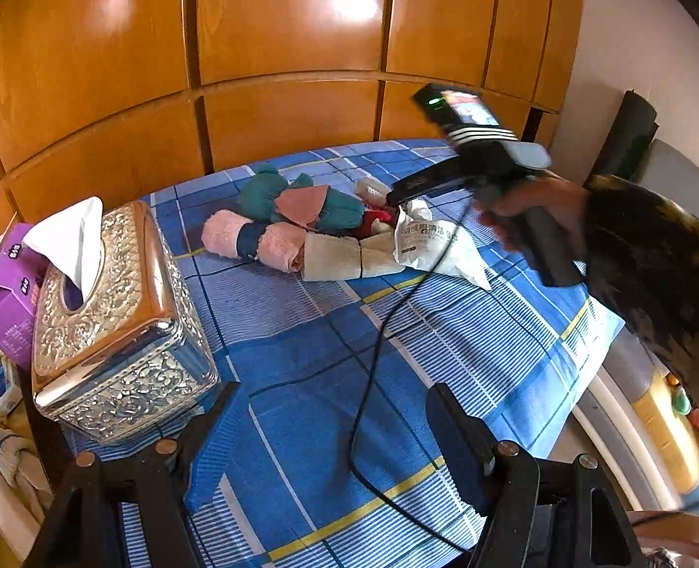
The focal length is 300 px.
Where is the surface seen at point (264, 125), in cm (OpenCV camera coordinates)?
(-15.5, -29.9, 49.4)

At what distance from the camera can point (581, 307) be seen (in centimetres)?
31.2

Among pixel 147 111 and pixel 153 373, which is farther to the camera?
pixel 147 111

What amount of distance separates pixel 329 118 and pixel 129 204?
1.543 feet

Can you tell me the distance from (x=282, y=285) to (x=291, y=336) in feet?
0.207

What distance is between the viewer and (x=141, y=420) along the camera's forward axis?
0.502 ft

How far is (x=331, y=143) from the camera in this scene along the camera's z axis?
600 mm

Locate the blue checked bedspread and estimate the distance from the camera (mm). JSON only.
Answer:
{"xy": [319, 355], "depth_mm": 239}

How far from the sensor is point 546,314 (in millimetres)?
296

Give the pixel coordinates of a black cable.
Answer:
(375, 355)

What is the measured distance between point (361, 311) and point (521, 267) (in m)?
0.233

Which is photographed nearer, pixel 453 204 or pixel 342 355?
pixel 342 355

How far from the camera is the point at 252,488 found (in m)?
0.156

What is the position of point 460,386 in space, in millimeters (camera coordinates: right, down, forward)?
(93, 83, 228)

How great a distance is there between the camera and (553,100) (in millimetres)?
930

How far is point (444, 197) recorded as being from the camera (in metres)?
0.467

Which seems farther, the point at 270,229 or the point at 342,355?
the point at 270,229

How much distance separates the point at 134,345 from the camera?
12.4 centimetres

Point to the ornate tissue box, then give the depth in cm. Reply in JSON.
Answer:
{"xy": [113, 326], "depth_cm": 12.3}

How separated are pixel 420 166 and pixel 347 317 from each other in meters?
0.404
